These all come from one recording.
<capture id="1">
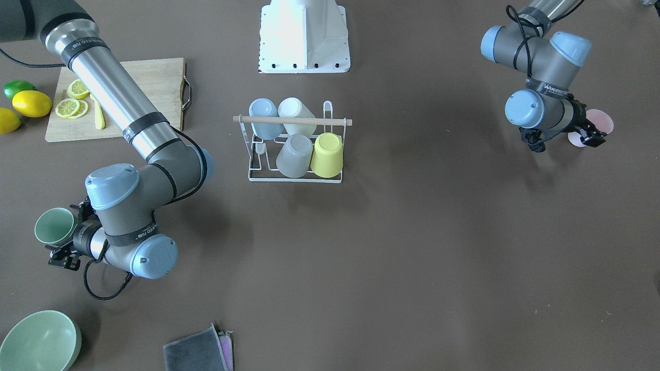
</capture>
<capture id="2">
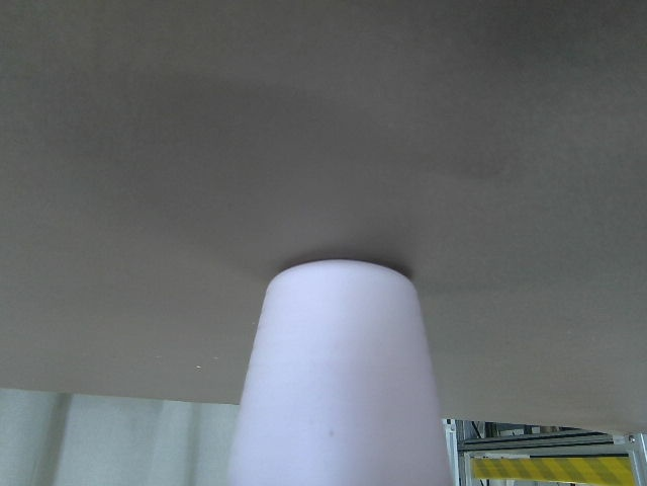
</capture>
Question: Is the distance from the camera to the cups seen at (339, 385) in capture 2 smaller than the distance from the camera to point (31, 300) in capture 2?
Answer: yes

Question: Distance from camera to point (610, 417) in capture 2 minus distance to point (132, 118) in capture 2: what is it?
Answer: 43.3 centimetres

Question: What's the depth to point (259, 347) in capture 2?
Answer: 15.5 centimetres

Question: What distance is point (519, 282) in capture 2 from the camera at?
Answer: 17.6 centimetres

